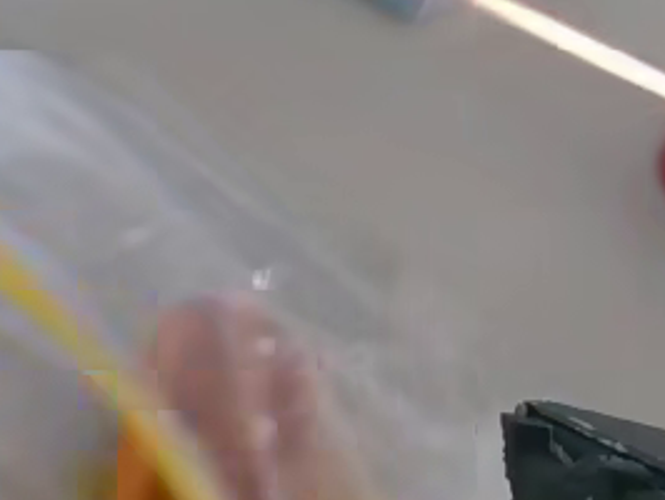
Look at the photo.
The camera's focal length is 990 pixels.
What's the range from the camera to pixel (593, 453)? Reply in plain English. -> 8.6 cm.
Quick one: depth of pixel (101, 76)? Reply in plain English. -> 35.8 cm or so.
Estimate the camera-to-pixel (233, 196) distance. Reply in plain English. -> Close to 32.9 cm.
